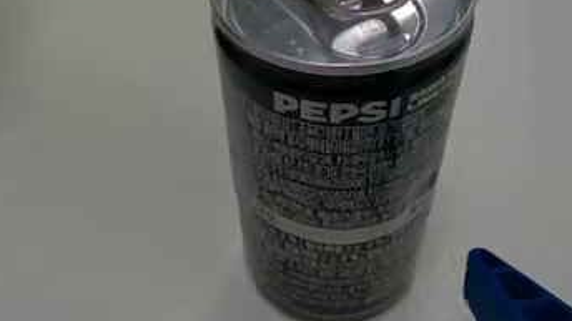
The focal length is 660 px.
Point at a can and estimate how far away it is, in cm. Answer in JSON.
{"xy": [341, 70], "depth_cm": 11.5}
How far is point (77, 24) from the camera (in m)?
0.291
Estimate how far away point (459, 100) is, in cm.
23.9
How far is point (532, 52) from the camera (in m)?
0.253
